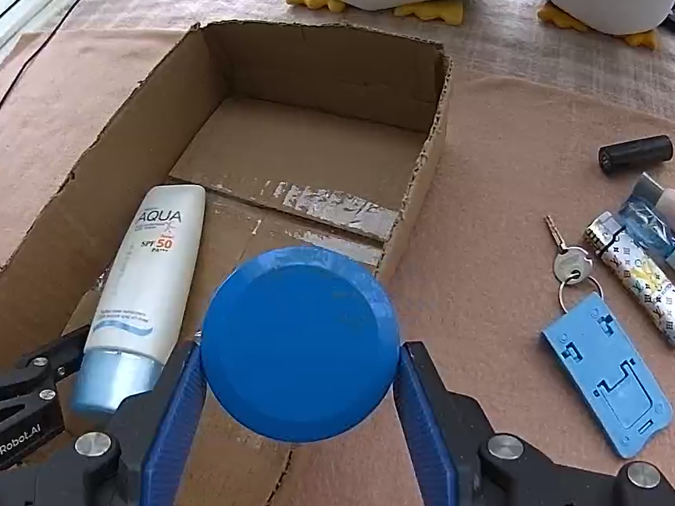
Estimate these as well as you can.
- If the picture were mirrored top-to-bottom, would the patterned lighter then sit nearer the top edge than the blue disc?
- no
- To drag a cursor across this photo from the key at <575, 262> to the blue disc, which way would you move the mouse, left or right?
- left
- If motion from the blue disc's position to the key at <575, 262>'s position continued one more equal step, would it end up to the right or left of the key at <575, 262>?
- right
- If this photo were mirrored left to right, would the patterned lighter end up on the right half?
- no
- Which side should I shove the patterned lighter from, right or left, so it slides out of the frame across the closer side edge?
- left
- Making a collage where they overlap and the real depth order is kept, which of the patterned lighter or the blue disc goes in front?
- the blue disc
